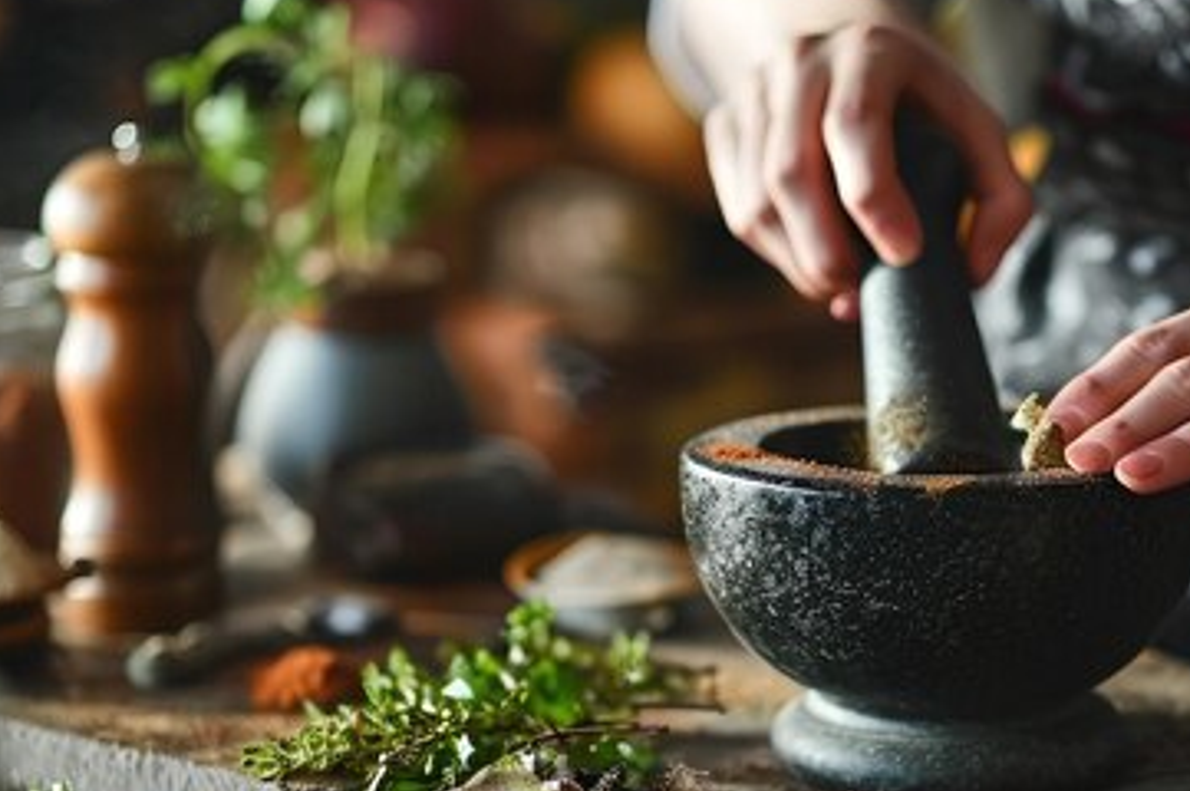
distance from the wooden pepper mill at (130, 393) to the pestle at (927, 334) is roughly 0.3 metres
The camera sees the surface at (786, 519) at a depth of 1.2 metres.
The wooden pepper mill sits 1.5 metres from the camera.
